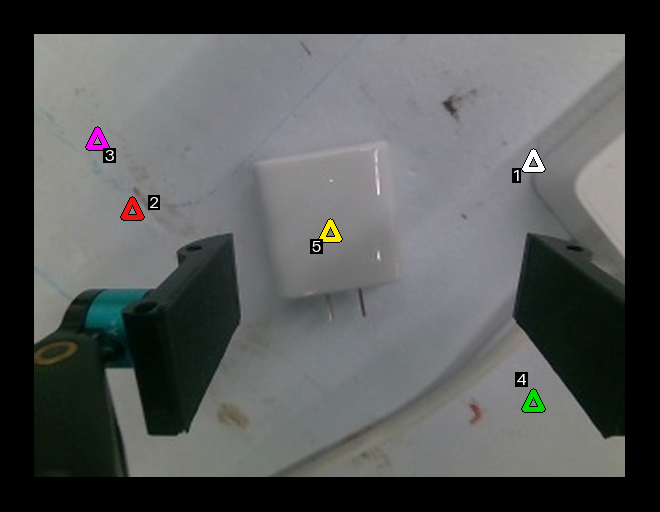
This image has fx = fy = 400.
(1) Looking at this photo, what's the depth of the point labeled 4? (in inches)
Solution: About 7 in.
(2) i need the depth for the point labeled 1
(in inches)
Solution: The point labeled 1 sits about 6 in away.
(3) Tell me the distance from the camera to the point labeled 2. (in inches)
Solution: I'd say 6 in.
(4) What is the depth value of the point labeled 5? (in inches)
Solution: Estimated at 6 in.
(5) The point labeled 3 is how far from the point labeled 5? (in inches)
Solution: About 4 in, straight-line.
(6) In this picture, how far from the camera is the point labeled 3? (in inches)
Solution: It's about 6 in away.
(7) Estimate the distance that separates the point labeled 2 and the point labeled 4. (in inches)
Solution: Around 8 in.
